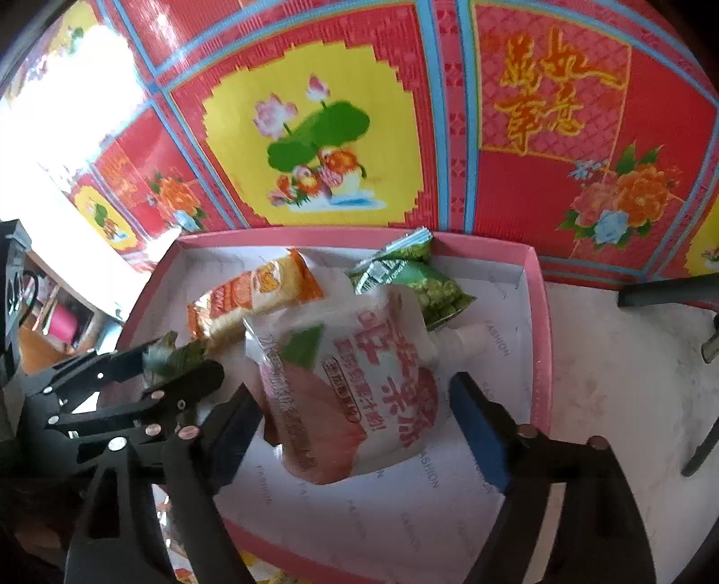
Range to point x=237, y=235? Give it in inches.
Roughly 7.2 inches.
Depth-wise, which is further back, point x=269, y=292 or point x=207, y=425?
Point x=269, y=292.
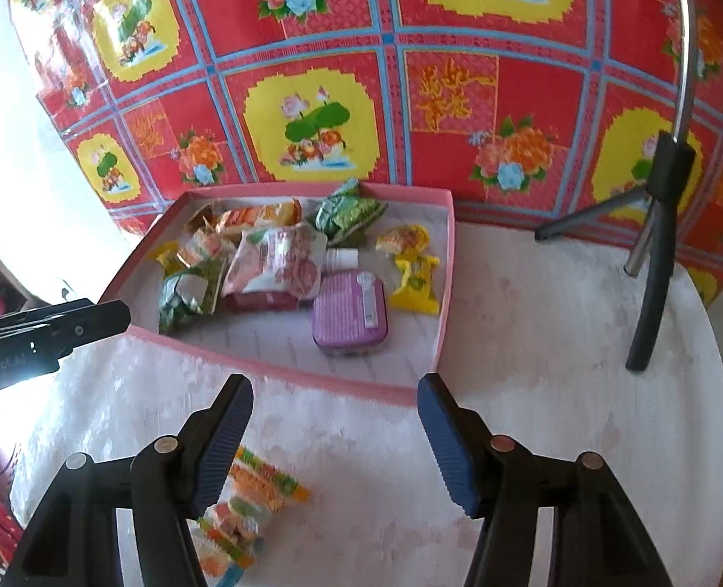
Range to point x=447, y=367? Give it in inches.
Roughly 7.6 inches.
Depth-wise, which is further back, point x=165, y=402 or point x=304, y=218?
Point x=304, y=218.
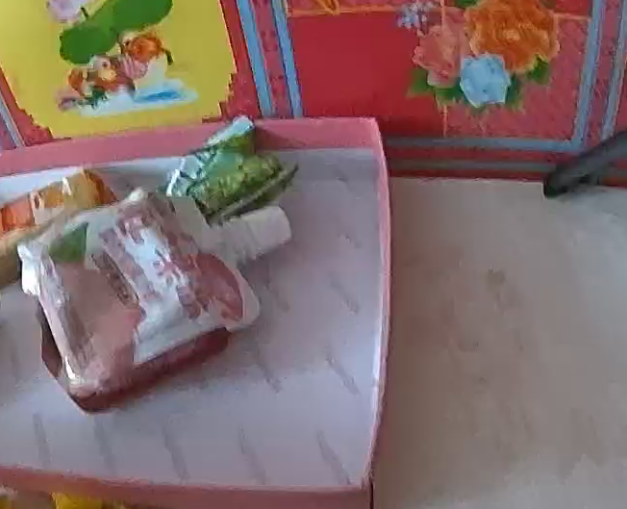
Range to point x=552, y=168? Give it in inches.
Roughly 10.7 inches.
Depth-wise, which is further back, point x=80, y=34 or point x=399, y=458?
Point x=80, y=34.
